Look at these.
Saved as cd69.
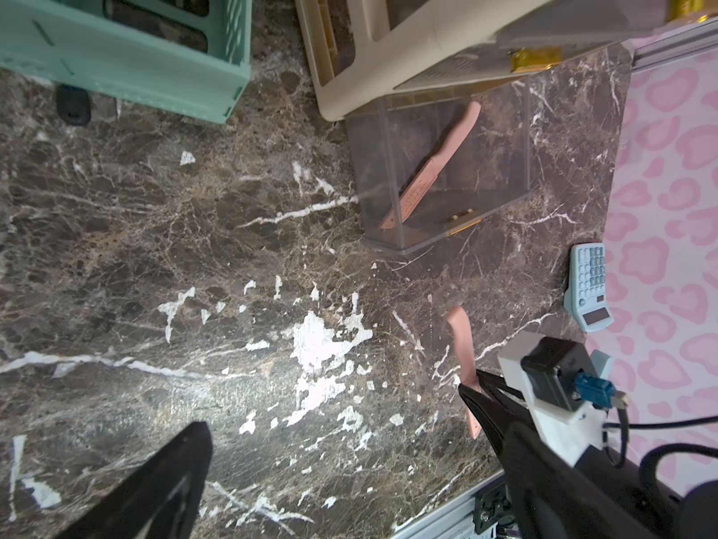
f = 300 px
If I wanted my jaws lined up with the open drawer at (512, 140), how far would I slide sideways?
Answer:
right 21.5 centimeters
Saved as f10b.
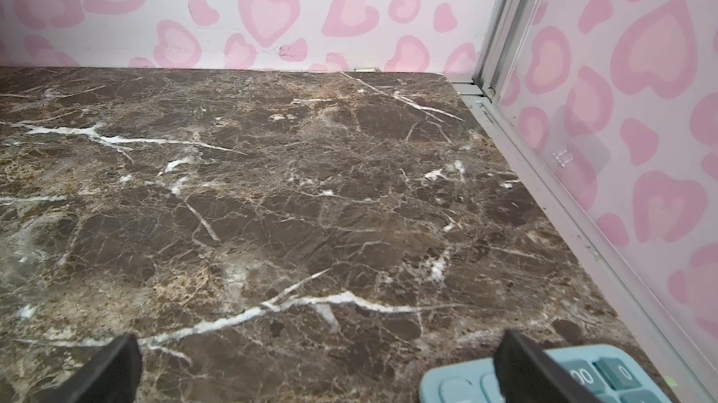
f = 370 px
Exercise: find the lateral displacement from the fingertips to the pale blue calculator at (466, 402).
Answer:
right 7.0 centimeters
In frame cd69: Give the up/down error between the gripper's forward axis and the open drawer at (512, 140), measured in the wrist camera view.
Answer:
up 4.9 centimeters
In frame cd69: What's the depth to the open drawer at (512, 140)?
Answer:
41.0 centimeters
